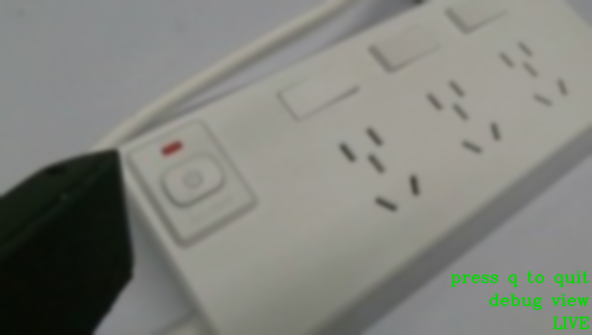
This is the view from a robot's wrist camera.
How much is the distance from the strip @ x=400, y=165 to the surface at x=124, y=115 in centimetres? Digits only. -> 11.0
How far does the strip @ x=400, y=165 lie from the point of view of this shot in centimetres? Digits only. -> 18.6
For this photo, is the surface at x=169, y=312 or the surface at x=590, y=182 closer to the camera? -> surface at x=169, y=312
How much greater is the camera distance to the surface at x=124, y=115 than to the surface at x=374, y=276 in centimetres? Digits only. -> 4.4
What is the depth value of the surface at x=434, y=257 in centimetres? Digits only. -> 19.6
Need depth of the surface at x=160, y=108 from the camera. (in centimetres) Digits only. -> 20.1
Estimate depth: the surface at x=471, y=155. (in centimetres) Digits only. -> 19.1
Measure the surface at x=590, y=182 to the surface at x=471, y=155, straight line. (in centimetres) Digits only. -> 7.3
